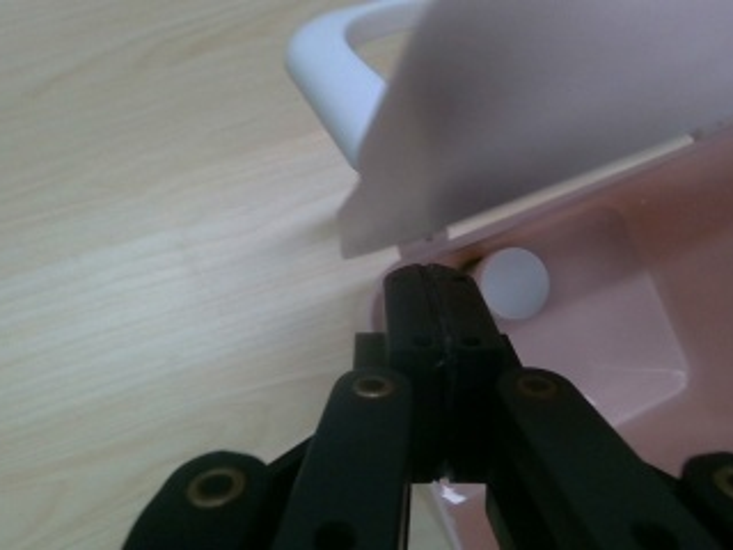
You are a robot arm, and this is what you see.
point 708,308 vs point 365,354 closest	point 365,354
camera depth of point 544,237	13.2 inches
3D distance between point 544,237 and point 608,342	3.3 inches
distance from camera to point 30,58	12.2 inches
